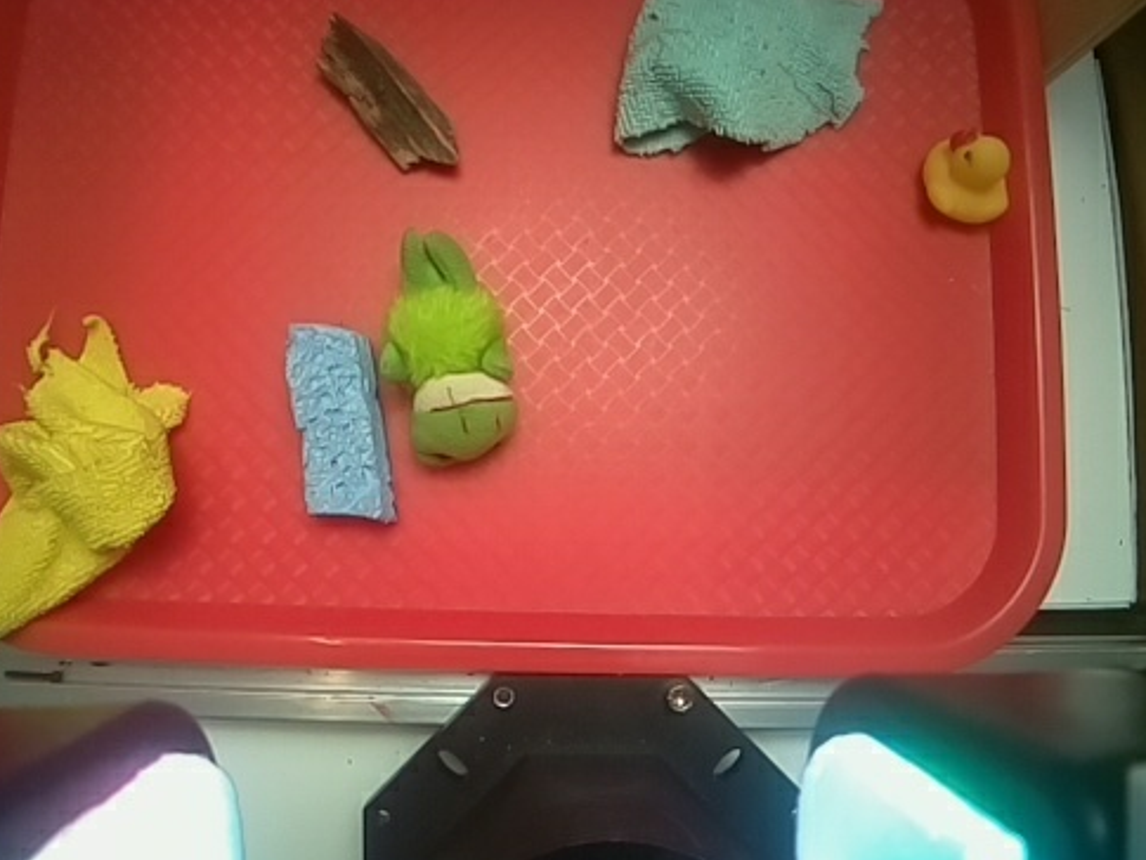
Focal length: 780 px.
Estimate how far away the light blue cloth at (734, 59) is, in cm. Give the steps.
Physical size ≈ 8.8 cm
Edges: (642, 7), (843, 122)
Apparent size = √((843 − 642)² + (122 − 7)²) = 232 px
Distance from the camera = focal length × physical size ÷ apparent size = 780 × 8.8 ÷ 232 = 29.6 cm
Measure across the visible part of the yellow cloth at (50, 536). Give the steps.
Physical size ≈ 10.5 cm
Edges: (6, 636), (125, 371)
Apparent size = √((125 − 6)² + (636 − 371)²) = 290 px
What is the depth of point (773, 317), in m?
0.290
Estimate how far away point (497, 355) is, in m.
0.263
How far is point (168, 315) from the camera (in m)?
0.290
